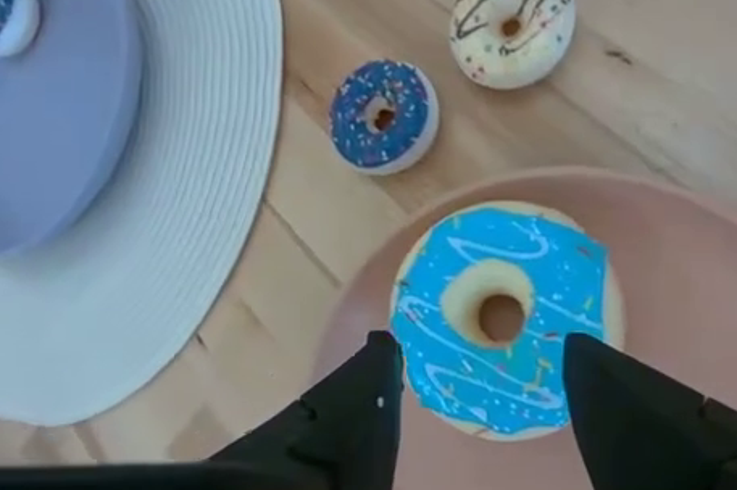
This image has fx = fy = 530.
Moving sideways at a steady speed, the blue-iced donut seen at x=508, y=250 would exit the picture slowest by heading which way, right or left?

left

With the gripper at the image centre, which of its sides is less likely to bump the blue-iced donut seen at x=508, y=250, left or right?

left

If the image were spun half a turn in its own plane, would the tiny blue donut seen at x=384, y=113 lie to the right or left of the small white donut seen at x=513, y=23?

right

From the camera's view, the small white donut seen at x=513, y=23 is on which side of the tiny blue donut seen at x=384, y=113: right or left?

right

